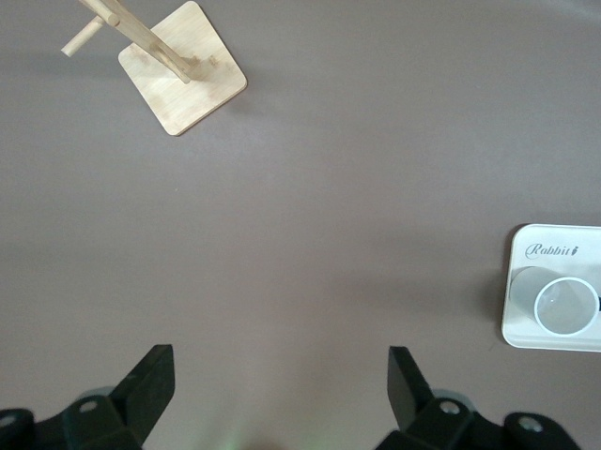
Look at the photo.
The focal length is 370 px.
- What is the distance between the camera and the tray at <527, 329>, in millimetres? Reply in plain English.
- Measured from the camera, the tray at <527, 329> is 632 millimetres away.
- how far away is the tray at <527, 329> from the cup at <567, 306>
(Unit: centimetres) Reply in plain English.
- The segment joining the cup at <567, 306> and the tray at <527, 329> has a length of 8.0 centimetres.
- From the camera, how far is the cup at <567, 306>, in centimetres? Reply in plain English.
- Looking through the camera, the cup at <567, 306> is about 58.1 centimetres away.
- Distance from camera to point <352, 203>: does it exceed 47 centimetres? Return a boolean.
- true
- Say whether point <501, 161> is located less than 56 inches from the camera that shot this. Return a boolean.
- true
